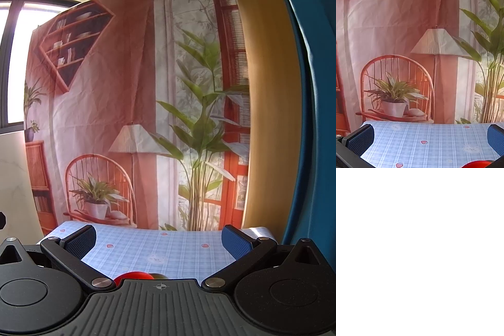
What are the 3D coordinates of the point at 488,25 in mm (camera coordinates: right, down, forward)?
(293, -253, 702)

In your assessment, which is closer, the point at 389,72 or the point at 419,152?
the point at 419,152

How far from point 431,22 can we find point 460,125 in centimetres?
47.7

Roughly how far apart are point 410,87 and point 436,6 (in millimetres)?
398

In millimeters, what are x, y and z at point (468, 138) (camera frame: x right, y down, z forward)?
(191, 220, 673)

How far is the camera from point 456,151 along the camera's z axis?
606mm

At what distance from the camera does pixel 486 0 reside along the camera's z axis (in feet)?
2.189

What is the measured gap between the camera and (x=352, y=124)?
101.6cm

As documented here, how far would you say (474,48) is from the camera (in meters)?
0.747

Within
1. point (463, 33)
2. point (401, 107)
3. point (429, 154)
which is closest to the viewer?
point (429, 154)

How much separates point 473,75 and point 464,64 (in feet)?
0.227

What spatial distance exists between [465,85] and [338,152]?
2.554ft

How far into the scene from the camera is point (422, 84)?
2.775ft

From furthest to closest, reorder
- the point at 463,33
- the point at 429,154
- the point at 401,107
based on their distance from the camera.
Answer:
the point at 401,107, the point at 463,33, the point at 429,154

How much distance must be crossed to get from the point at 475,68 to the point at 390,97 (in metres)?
0.440

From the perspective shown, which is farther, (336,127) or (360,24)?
(336,127)

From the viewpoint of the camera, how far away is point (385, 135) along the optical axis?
0.716 metres

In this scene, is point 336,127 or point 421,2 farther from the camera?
point 336,127

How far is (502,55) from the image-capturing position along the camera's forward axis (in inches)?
28.68

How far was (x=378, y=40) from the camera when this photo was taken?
806 mm

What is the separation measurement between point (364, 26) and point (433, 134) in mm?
587

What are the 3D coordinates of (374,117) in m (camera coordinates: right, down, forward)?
(-0.256, 0.186, 0.968)
